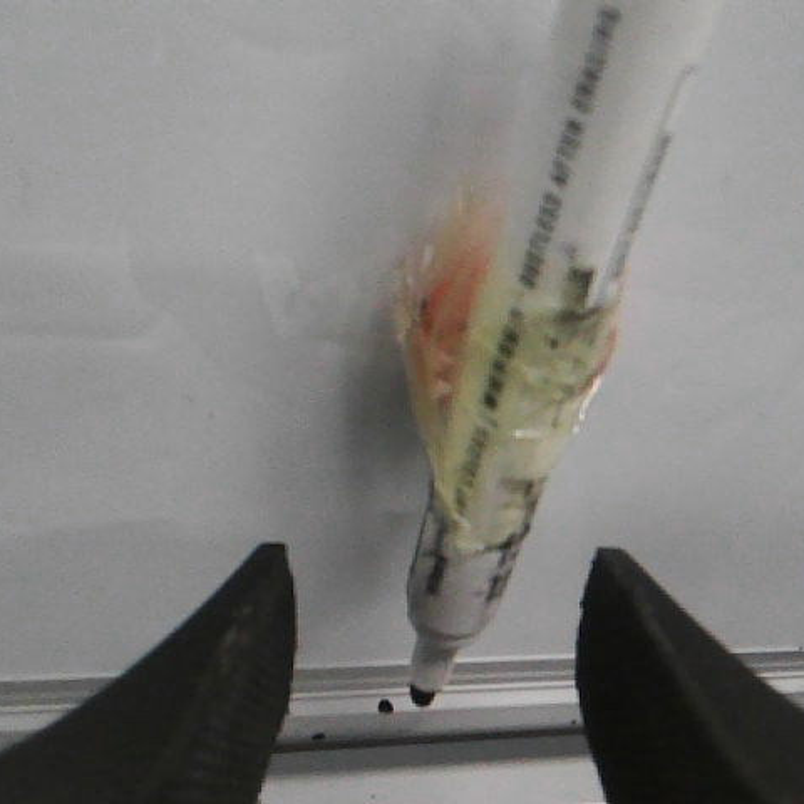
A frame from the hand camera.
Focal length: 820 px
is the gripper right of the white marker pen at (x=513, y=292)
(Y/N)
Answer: N
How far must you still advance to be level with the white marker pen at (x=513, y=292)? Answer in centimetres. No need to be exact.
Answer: It's 2 cm.
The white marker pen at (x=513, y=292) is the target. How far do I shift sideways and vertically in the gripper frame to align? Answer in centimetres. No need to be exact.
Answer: It's 1 cm right and 4 cm up.
